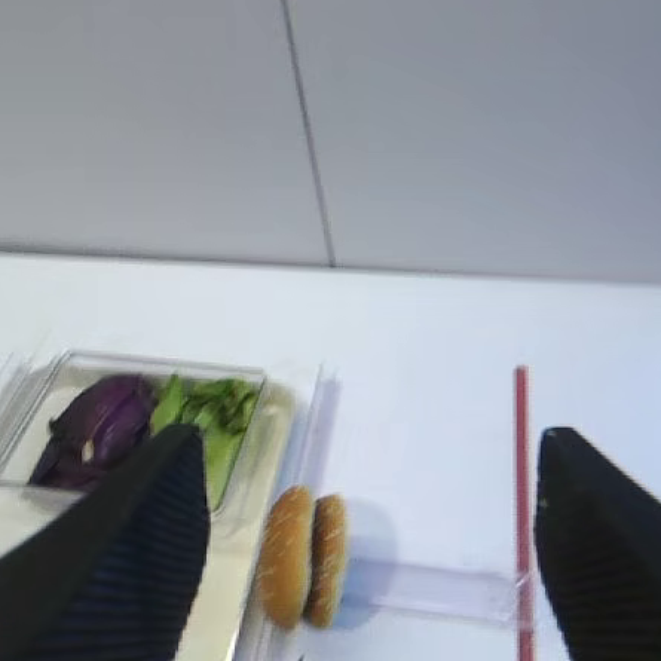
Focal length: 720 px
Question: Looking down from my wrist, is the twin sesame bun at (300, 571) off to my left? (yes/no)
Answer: yes

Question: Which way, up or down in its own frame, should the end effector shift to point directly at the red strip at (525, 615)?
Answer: down

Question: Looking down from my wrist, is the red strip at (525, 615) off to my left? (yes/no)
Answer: no

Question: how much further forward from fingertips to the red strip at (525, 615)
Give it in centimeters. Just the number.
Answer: 28.6

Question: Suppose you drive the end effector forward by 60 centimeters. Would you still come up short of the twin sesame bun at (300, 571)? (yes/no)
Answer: no

